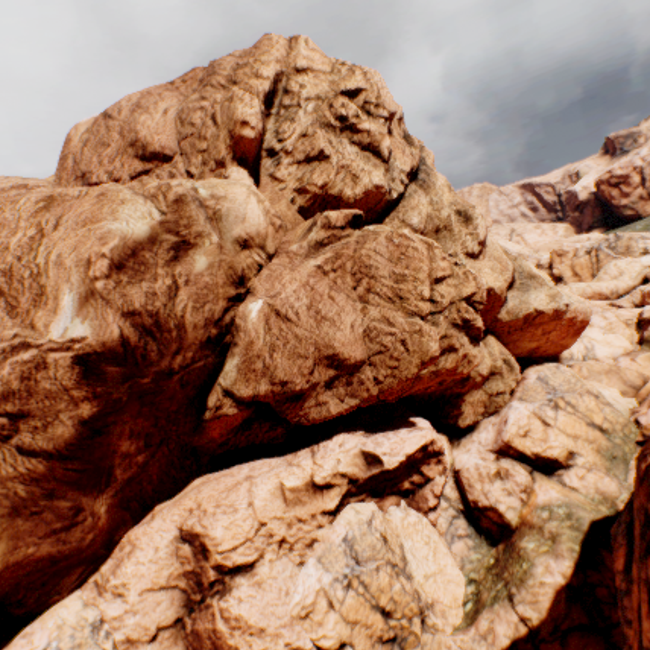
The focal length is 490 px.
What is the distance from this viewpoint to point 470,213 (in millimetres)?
27358

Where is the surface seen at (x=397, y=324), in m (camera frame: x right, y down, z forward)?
(3.43, -0.11, 22.65)

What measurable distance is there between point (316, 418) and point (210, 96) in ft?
60.7

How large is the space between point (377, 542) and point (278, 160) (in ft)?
66.8

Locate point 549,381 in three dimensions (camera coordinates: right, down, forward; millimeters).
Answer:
(13353, 3297, 28353)

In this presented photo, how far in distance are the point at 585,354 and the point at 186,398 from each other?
27.3 m

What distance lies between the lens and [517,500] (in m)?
25.0

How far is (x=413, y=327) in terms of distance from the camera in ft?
74.2

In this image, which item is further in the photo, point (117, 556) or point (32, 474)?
point (117, 556)

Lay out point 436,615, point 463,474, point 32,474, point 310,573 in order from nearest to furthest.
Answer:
1. point 32,474
2. point 310,573
3. point 436,615
4. point 463,474

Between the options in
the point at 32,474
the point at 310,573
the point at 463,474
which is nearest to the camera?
the point at 32,474

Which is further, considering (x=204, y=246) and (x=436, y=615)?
(x=436, y=615)

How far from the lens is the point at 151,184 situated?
20.1m

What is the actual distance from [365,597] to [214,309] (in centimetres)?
1374

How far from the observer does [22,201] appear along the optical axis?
56.7ft

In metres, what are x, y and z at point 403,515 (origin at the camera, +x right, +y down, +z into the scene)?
(4.05, 9.60, 25.21)

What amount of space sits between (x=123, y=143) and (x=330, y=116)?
39.6 ft

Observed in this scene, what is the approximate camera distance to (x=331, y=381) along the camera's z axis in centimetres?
2314

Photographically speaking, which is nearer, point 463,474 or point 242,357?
point 242,357

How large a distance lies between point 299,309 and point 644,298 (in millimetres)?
32785

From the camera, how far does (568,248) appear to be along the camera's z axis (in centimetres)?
6626

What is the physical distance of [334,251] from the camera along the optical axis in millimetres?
23729

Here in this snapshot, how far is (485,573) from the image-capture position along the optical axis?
81.5ft
